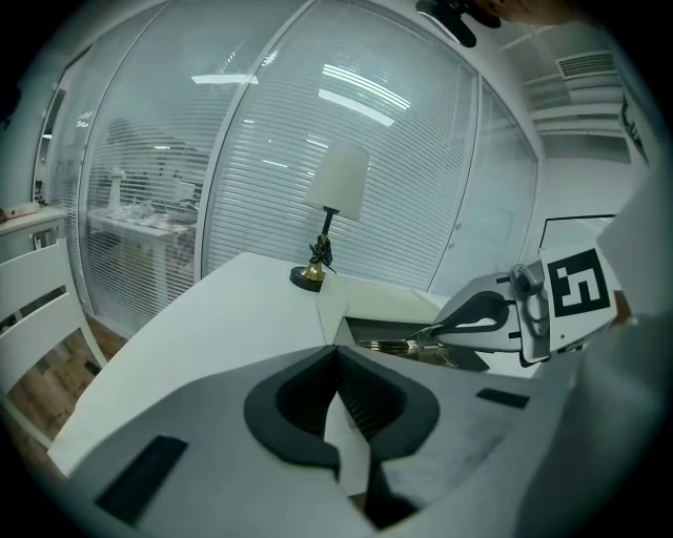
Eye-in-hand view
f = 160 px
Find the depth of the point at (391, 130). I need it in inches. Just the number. 20.8
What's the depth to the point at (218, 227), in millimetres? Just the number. 540
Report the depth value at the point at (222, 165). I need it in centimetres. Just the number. 46.6
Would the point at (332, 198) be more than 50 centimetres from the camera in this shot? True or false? False
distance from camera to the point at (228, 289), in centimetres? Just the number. 29.8
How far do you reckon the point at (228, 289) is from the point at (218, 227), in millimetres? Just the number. 402
